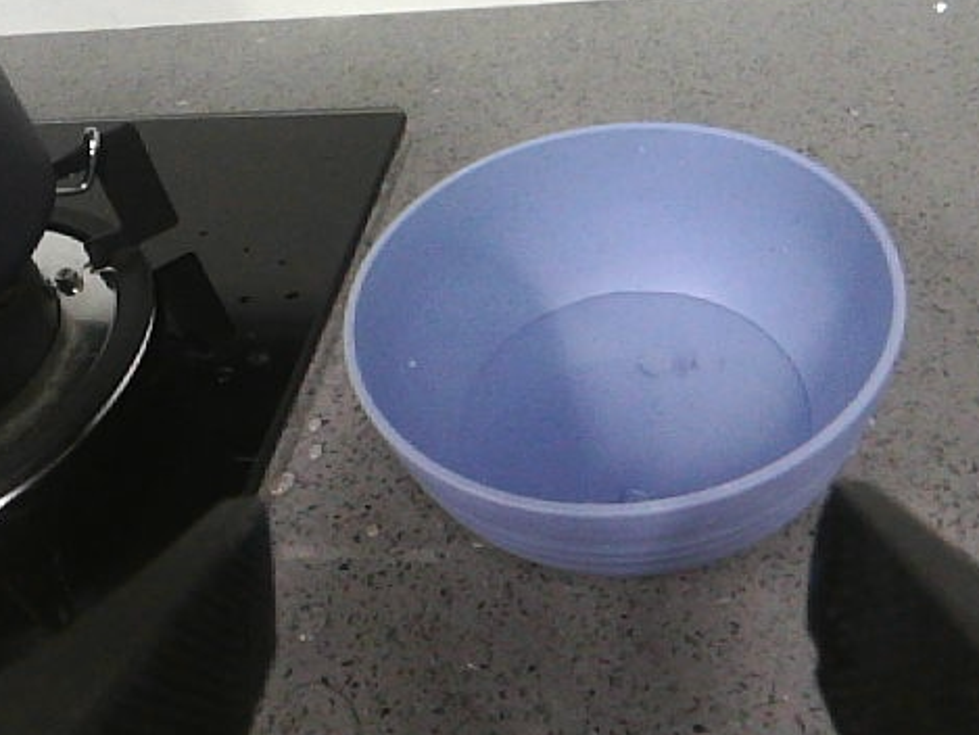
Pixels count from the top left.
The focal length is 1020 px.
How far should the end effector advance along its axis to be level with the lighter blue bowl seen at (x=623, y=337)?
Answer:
around 215 mm
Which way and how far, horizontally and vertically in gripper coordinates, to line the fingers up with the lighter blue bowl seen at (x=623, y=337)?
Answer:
27 mm to the right / 65 mm down
